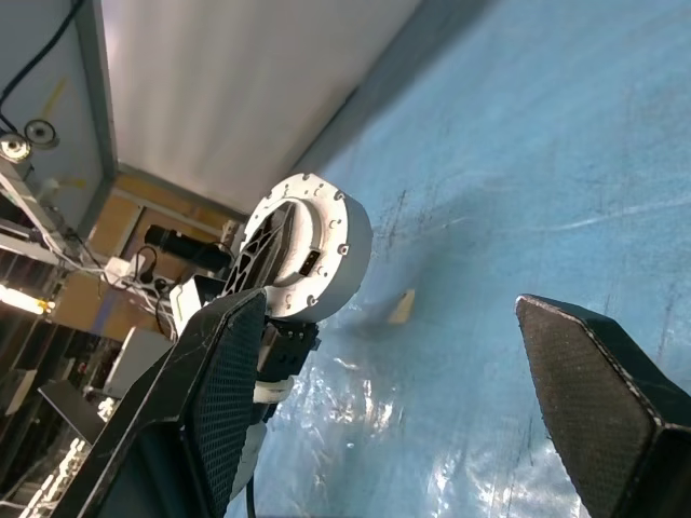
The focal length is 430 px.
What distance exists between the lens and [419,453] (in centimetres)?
22.3

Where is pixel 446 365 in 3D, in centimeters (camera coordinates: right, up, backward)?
(5.7, -5.8, -23.2)

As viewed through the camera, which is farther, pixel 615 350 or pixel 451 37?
pixel 451 37

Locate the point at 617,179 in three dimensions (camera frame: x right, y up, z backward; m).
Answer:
(0.118, 0.034, -0.181)

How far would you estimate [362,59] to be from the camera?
67.9cm

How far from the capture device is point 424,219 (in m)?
0.326

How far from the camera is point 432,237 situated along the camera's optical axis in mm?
303

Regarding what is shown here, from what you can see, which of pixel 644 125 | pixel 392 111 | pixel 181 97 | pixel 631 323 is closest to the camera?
pixel 631 323

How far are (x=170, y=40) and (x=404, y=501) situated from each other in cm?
80.3

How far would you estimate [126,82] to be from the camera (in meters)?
0.864

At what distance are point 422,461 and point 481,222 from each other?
13.9 cm

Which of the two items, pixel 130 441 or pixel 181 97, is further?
pixel 181 97

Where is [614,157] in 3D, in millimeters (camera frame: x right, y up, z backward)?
(121, 46, -187)

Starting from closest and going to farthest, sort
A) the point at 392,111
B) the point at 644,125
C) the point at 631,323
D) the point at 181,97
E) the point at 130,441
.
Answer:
the point at 130,441
the point at 631,323
the point at 644,125
the point at 392,111
the point at 181,97

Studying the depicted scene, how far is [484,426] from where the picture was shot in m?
0.191

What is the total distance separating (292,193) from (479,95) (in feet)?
0.568

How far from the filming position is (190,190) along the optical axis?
3.962 ft

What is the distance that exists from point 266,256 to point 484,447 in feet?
0.495

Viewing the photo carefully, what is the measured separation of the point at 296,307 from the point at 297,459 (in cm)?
17.6

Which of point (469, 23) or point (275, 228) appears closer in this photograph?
point (275, 228)

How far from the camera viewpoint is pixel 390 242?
36.4 cm

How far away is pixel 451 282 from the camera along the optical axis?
259 millimetres

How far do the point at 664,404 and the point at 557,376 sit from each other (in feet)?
0.084
